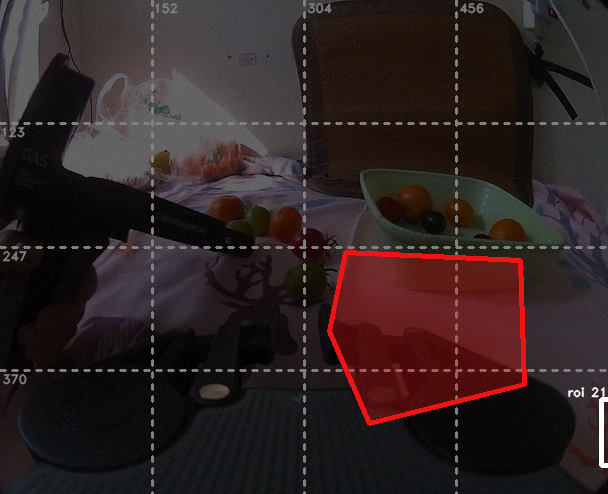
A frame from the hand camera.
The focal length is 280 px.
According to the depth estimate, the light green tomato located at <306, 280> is 18 centimeters from the camera.
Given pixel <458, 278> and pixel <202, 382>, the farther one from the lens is pixel <458, 278>.
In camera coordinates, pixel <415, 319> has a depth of 17 centimeters.
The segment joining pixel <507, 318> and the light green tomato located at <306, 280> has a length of 15 centimeters.
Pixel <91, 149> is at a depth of 41 centimeters.
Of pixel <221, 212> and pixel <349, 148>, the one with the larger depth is pixel <349, 148>.
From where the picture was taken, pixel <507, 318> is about 16 centimeters away.
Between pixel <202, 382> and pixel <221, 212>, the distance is 24 centimeters.
